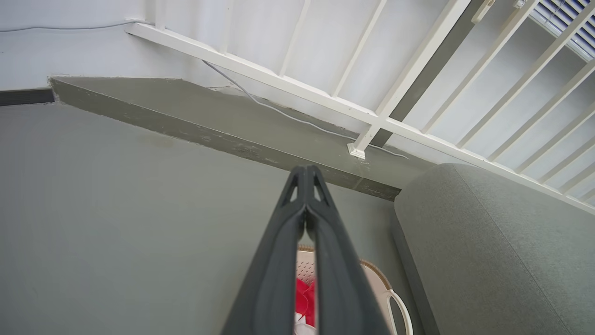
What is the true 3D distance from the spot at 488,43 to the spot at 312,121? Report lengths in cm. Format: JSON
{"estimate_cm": 74.8}
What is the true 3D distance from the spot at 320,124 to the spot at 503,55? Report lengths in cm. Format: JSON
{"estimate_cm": 74.7}
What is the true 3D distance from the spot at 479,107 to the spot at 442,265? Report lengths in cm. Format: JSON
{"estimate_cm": 82.3}
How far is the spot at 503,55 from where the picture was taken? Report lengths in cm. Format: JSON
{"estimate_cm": 83.4}
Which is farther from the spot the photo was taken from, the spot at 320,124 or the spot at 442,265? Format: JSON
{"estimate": "spot at 320,124"}
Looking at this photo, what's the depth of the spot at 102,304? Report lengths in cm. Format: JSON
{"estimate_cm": 37.5}
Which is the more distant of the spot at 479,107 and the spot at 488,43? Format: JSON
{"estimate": "spot at 479,107"}
